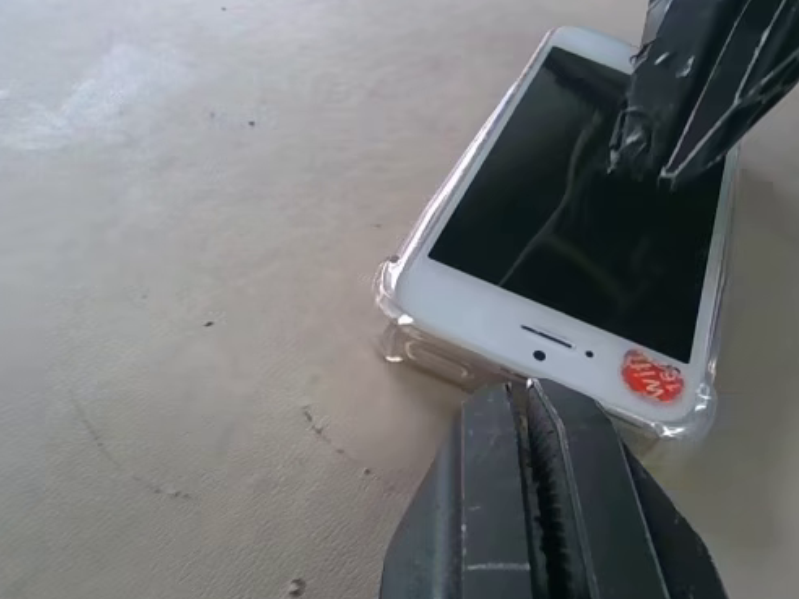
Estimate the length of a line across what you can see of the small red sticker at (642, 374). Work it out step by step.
Physical span ≈ 1.1 cm
Opposite edges: (621, 365), (680, 392)
Apparent span = √((680 − 621)² + (392 − 365)²) = 65 px
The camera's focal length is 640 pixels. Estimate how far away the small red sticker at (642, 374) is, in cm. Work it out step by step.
Depth = focal length × physical span ÷ apparent span = 640 × 1.1 ÷ 65 = 10.8 cm
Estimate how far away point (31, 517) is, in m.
0.084
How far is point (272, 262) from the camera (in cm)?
12.1
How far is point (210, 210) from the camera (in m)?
0.126
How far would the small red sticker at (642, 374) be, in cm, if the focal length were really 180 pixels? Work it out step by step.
Depth = focal length × physical span ÷ apparent span = 180 × 1.1 ÷ 65 = 3.0 cm
